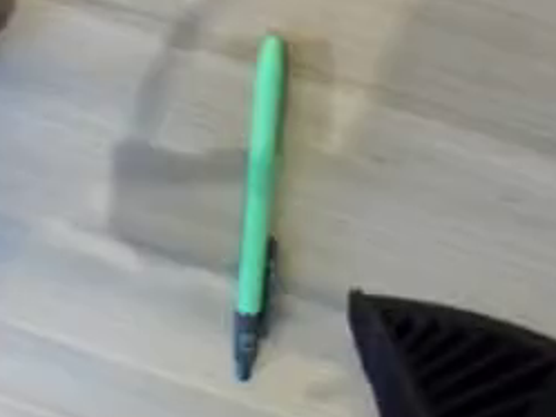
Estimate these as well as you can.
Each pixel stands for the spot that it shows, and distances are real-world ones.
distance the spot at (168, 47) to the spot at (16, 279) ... 12.5 centimeters
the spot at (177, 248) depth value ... 34.7 centimeters
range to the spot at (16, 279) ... 35.5 centimeters
